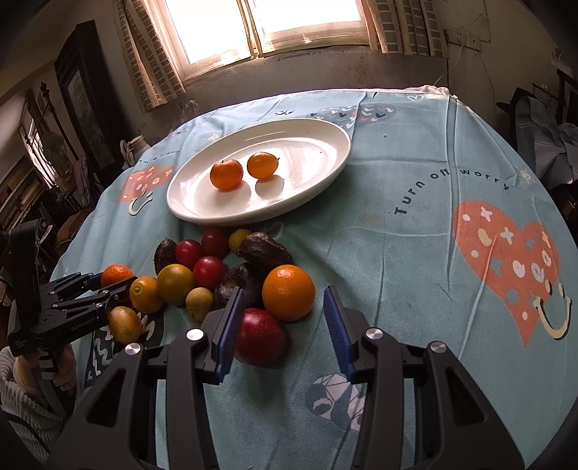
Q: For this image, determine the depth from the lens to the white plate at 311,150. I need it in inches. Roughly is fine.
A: 12
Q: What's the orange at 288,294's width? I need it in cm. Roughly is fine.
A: 4
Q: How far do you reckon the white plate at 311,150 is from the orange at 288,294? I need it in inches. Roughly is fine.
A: 9
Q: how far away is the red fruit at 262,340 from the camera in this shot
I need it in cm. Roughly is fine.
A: 12
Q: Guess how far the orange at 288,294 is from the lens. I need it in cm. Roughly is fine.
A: 14
